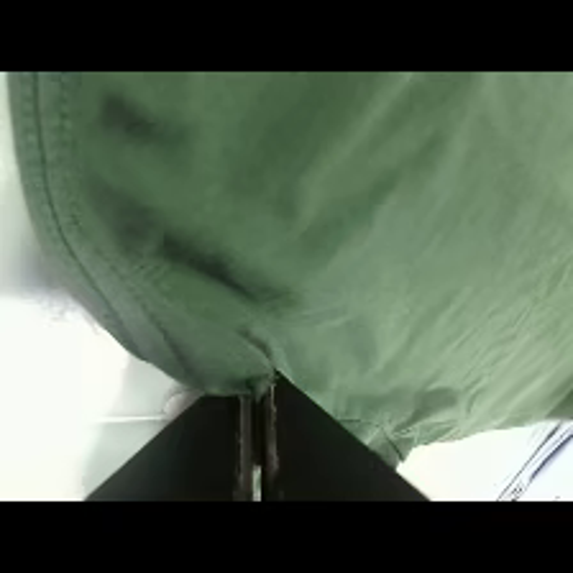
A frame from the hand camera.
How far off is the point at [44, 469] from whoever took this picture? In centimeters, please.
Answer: 17.9 cm.
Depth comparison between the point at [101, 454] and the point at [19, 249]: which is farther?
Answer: The point at [101, 454].
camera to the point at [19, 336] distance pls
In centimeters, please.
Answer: 14.5 cm.
